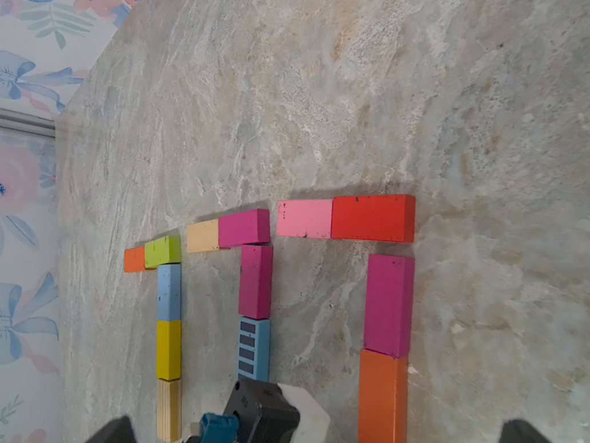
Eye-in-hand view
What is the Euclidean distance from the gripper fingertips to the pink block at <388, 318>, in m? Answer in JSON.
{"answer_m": 0.169}
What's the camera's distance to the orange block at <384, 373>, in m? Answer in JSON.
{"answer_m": 0.258}
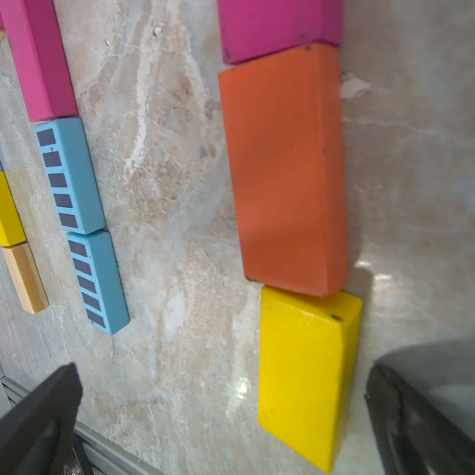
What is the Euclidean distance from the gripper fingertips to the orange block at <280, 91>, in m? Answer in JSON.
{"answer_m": 0.081}
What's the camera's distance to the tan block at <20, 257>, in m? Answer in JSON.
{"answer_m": 0.272}
